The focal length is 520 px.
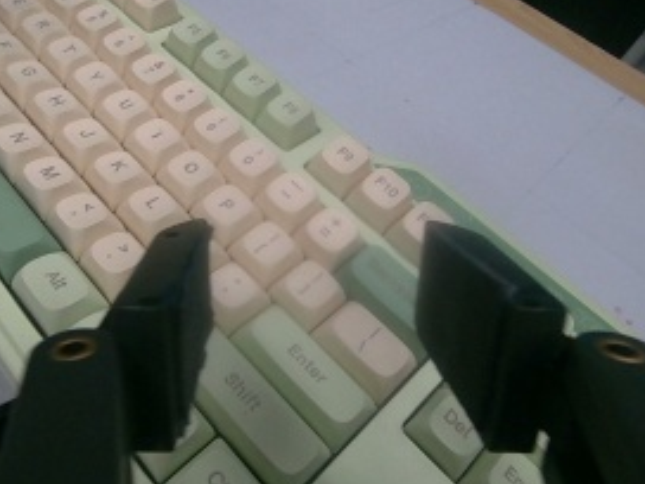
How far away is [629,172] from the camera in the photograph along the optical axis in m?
0.300

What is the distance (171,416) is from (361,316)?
84 mm

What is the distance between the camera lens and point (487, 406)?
81 mm

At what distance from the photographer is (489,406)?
0.081m

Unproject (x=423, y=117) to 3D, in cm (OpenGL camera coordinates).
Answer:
(5.3, 6.6, -28.0)

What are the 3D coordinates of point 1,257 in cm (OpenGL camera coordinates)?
(-9.0, -0.4, -13.6)

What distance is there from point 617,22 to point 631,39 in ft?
0.192

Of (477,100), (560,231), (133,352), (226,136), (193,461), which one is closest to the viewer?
(133,352)

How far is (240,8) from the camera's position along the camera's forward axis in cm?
30.0

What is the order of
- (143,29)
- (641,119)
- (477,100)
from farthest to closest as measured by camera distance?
(641,119)
(477,100)
(143,29)

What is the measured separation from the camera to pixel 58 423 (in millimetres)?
55

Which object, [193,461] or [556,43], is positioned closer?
[193,461]

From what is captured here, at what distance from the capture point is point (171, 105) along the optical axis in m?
0.182

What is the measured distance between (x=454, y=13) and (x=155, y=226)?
299 millimetres

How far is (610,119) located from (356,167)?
0.224 metres

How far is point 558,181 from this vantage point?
27.7 cm

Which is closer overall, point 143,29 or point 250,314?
point 250,314

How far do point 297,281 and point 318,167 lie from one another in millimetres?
49

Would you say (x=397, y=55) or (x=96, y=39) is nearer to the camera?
(x=96, y=39)

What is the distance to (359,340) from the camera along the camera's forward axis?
0.481 ft

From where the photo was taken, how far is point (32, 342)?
13.0 cm

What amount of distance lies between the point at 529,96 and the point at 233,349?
26.4cm

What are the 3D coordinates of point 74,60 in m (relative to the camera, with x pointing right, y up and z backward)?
(-0.094, 0.069, -0.187)
